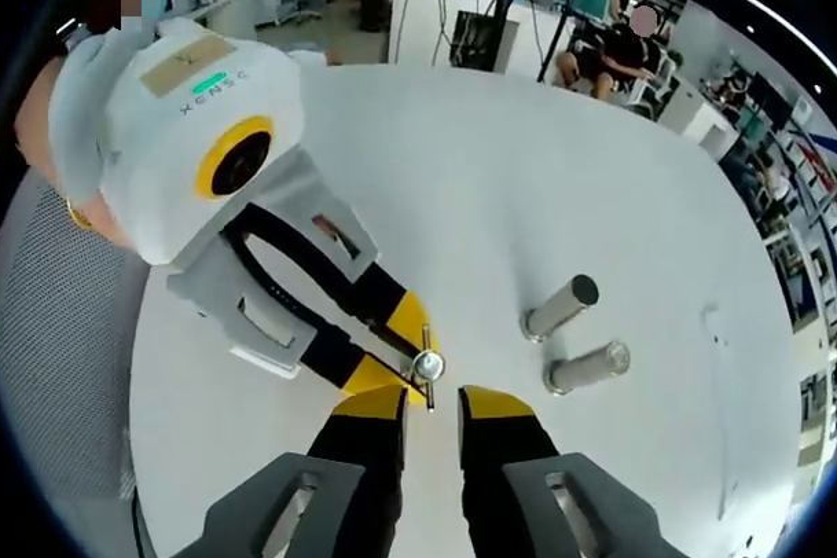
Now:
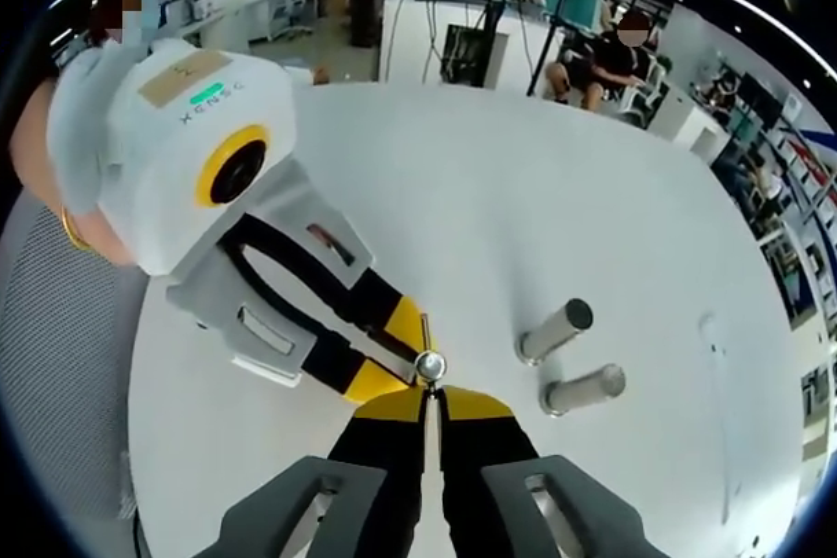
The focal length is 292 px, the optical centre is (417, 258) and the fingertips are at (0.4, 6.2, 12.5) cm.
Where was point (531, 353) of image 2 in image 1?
[536, 330]
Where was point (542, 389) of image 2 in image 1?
[546, 367]
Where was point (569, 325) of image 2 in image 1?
[575, 300]
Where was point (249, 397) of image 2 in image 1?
[249, 388]
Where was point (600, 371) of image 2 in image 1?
[604, 348]
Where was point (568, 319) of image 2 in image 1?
[574, 294]
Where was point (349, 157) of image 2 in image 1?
[359, 138]
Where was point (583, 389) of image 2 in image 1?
[587, 367]
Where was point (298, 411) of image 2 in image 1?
[299, 402]
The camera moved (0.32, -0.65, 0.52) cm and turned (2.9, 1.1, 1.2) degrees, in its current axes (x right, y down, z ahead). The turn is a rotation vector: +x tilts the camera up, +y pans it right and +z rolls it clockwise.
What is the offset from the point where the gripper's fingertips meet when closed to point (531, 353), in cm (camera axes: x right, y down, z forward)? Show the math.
Same point in image 1: (536, 330)
Lens distortion: too large to triangulate
Depth by eye ≈ 17.5 cm
Right of the camera ≈ 7.5 cm
Down from the camera ≈ 6.3 cm
Offset = (right, down, depth) - fingertips = (7.5, 6.3, 17.5) - (0.4, 6.2, 12.5) = (7.1, 0.1, 5.0) cm
Between the fingers? no
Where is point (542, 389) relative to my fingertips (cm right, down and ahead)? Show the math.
Same point in image 1: (546, 367)
Lens distortion: too large to triangulate
Depth by eye ≈ 17.3 cm
Right of the camera ≈ 8.5 cm
Down from the camera ≈ 9.1 cm
Offset = (right, down, depth) - fingertips = (8.5, 9.1, 17.3) - (0.4, 6.2, 12.5) = (8.1, 2.9, 4.8) cm
Between the fingers? no
